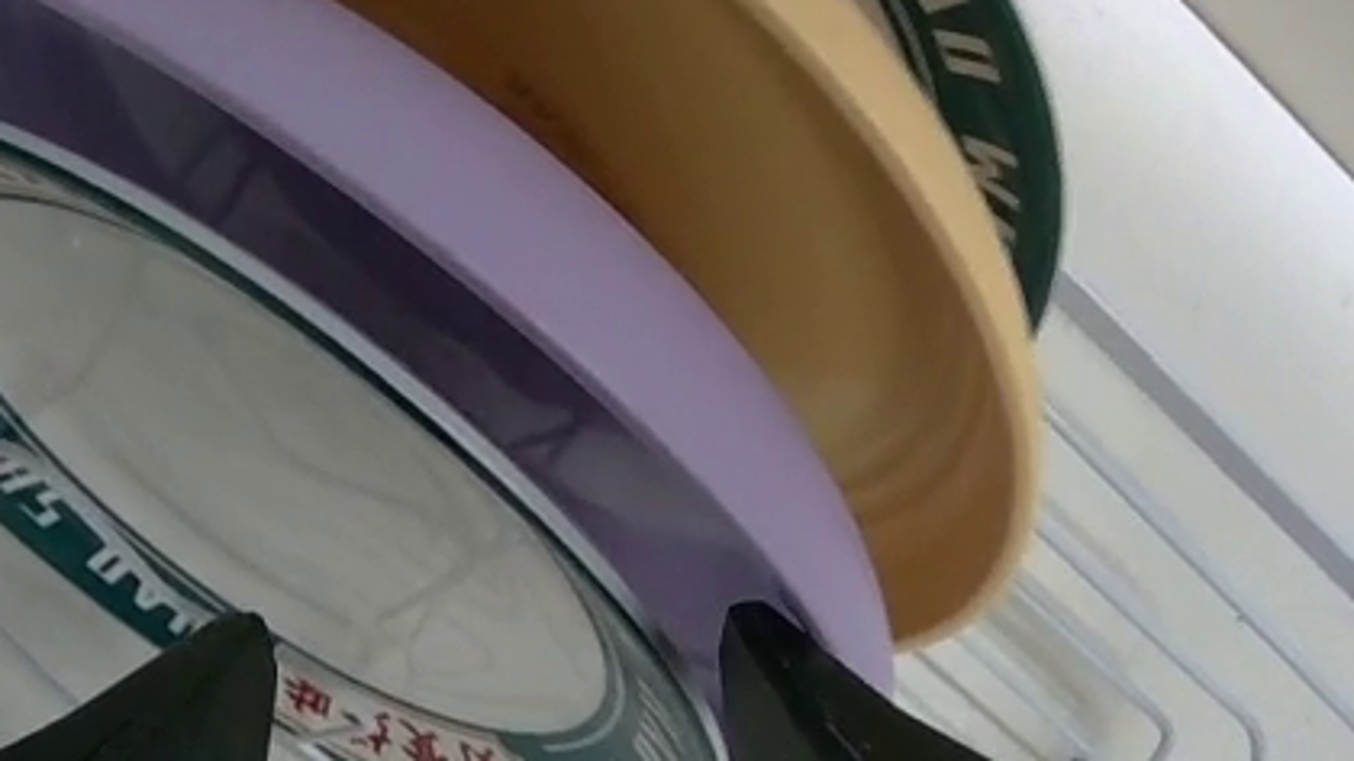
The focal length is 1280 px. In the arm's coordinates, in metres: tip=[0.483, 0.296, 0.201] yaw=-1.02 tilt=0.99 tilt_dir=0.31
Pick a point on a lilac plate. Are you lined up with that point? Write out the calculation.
Lilac plate: pixel (343, 240)
Where the gripper would land, going straight down: (336, 611)
Offset right in the image ≈ -0.020 m
Offset up in the image ≈ 0.042 m
Image right, in the arm's axes = (cos(yaw), sin(yaw)) = (cos(-1.02), sin(-1.02)) = (0.523, -0.852)
Image up, in the arm's axes = (-sin(yaw), cos(yaw)) = (0.852, 0.523)
Move = offset right × image right + offset up × image up = -0.020 × (0.523, -0.852) + 0.042 × (0.852, 0.523) = (0.025, 0.039) m
Goal = tip + move = (0.483, 0.296) + (0.025, 0.039) = (0.508, 0.335) m
Distance to move = √(0.025² + 0.039²) = 0.046 m
Lined up (within 0.02 m)? 0.046 ≥ 0.02, so no
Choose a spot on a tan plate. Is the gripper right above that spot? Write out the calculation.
Tan plate: pixel (536, 11)
Where the gripper would land, going straight down: (336, 611)
Offset right in the image ≈ 0.012 m
Offset up in the image ≈ 0.085 m
Image right, in the arm's axes = (cos(yaw), sin(yaw)) = (cos(-1.02), sin(-1.02)) = (0.523, -0.852)
Image up, in the arm's axes = (-sin(yaw), cos(yaw)) = (0.852, 0.523)
Move = offset right × image right + offset up × image up = 0.012 × (0.523, -0.852) + 0.085 × (0.852, 0.523) = (0.079, 0.034) m
Goal = tip + move = (0.483, 0.296) + (0.079, 0.034) = (0.562, 0.330) m
Distance to move = √(0.079² + 0.034²) = 0.086 m
Lined up (within 0.02 m)? 0.086 ≥ 0.02, so no
